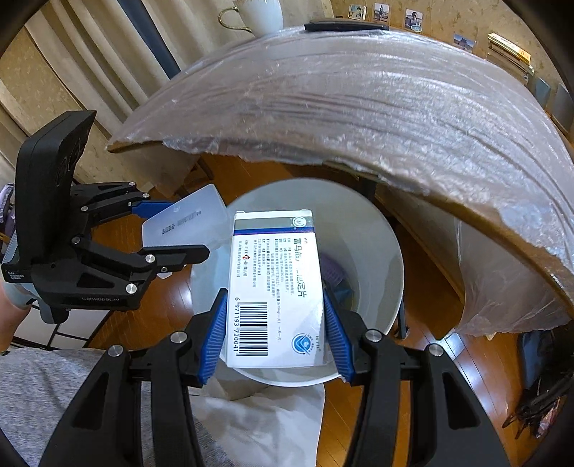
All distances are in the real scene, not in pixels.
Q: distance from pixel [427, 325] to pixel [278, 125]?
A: 1058 mm
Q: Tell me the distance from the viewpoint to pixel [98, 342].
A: 1113 mm
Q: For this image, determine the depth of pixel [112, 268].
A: 113 mm
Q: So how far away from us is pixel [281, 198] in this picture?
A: 340 mm
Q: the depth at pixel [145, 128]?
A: 230 mm
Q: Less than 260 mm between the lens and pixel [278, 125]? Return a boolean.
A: true
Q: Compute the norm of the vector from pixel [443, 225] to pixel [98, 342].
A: 2081 mm
